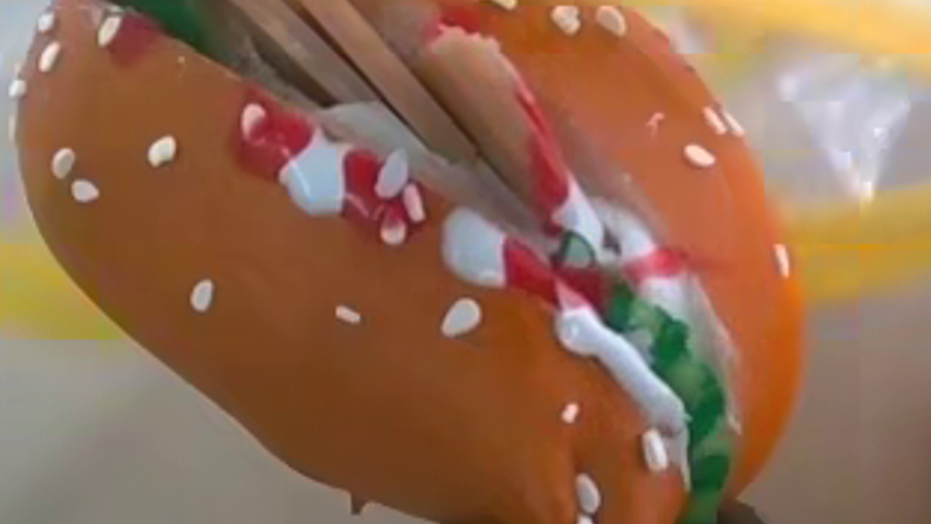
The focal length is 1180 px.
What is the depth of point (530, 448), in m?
0.07
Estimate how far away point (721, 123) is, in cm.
8.7
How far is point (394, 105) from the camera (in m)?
0.08
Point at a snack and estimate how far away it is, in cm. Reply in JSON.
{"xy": [429, 215], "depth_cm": 7.5}
